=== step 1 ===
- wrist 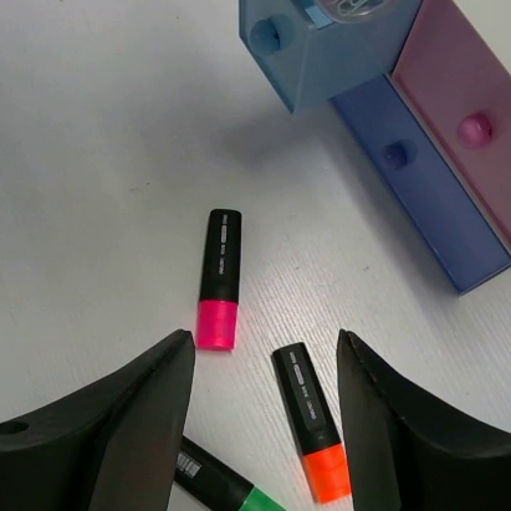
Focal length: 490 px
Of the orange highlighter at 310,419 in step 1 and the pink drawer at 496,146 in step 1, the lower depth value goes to the pink drawer.
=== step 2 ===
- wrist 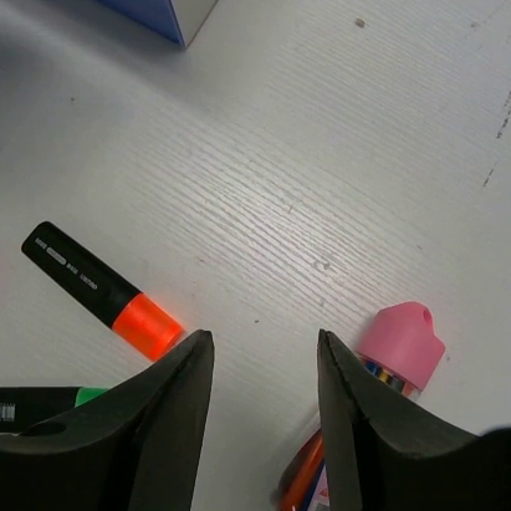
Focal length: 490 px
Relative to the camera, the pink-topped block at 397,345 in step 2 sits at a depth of 25.2 centimetres.
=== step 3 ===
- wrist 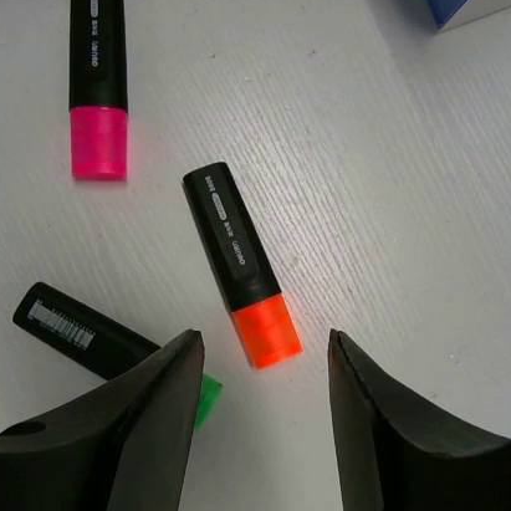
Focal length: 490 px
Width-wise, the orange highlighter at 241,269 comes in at 2.8 centimetres.
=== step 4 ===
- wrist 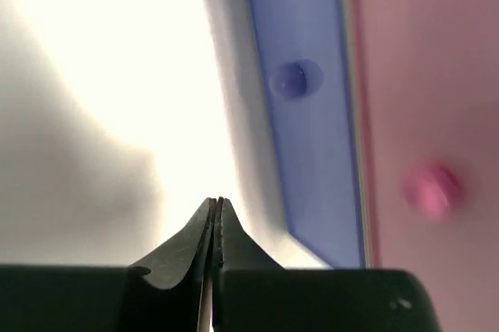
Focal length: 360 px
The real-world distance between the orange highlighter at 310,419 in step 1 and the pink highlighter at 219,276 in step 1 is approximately 11.6 centimetres.
